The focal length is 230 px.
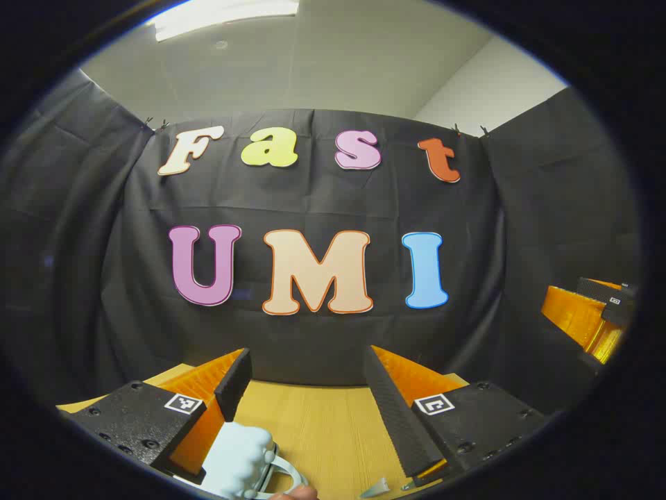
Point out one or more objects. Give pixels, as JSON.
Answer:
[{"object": "wooden table", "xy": [325, 430]}, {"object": "loop handle", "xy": [293, 471]}]

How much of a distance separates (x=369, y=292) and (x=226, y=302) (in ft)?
1.454

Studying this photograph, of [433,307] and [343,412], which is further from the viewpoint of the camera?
[433,307]

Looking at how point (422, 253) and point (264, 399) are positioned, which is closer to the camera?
point (264, 399)

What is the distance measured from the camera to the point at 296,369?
612 mm

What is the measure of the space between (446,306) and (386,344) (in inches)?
10.11

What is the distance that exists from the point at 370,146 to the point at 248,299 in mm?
768

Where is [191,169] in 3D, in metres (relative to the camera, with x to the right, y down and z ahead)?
(-0.540, -0.362, 0.681)

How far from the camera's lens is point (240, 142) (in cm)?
72.1

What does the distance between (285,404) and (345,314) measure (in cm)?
36.6

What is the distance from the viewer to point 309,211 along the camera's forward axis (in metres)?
0.672

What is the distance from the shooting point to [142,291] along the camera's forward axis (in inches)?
23.38

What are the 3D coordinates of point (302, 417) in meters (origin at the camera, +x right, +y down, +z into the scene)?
(-0.067, 0.508, 0.431)

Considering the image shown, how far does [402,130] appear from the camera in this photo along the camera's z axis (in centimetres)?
81.0

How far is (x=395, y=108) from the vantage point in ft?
6.317

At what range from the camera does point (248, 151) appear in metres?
0.723

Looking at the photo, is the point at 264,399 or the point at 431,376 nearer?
the point at 431,376

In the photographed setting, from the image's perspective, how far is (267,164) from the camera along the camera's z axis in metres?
0.718
